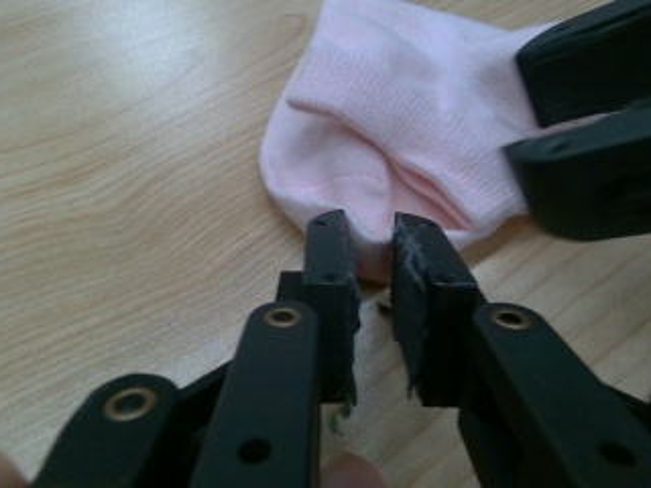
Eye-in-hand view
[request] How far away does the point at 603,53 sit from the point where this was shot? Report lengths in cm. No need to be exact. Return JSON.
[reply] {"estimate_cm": 10}
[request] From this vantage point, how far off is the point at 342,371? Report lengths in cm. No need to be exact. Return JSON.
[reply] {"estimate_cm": 8}
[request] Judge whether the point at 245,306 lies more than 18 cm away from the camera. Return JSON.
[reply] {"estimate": false}
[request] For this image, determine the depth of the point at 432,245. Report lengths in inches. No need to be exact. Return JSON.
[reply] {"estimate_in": 3}
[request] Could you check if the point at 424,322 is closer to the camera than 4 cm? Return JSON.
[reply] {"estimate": false}
